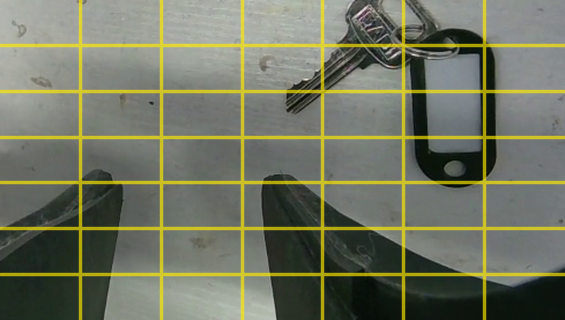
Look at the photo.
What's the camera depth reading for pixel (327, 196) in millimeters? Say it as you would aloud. one hundred eighty-two millimetres
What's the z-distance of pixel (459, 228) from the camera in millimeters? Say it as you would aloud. one hundred seventy-two millimetres
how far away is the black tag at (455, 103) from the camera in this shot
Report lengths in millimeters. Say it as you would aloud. one hundred fifty-seven millimetres
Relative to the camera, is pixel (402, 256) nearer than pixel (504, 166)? yes
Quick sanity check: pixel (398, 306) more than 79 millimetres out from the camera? no
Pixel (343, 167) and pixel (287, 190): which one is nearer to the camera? pixel (287, 190)
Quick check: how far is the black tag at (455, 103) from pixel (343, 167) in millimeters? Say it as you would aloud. forty millimetres
